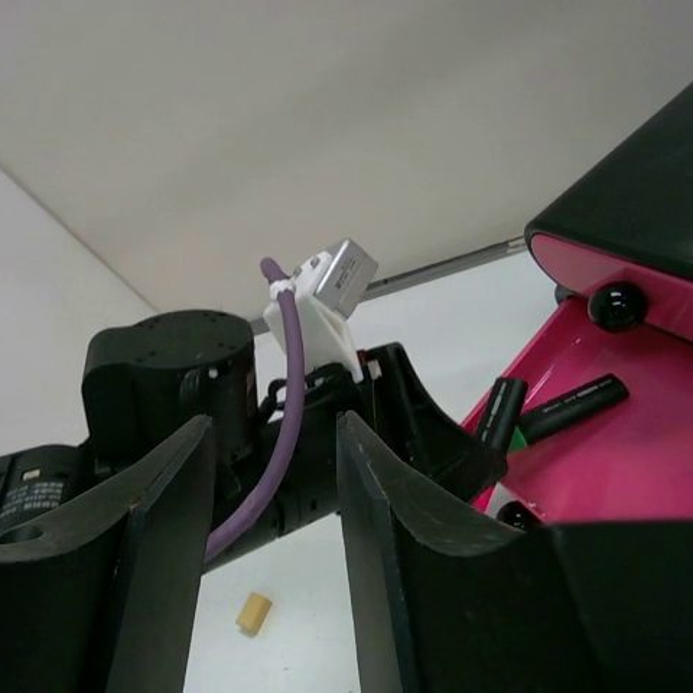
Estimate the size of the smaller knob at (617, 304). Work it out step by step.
Actual size ≈ 2.7 cm
Endpoints: (617, 283), (617, 331)
Size in the image = 331 - 283 = 48 px
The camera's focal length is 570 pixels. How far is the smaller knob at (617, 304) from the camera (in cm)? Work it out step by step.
Distance = focal length × actual size / size in the image = 570 × 2.7 / 48 = 32.1 cm
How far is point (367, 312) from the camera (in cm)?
79.2
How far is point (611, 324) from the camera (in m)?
0.322
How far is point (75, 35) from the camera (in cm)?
68.6
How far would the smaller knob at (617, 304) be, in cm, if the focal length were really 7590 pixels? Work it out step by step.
Distance = focal length × actual size / size in the image = 7590 × 2.7 / 48 = 426.9 cm
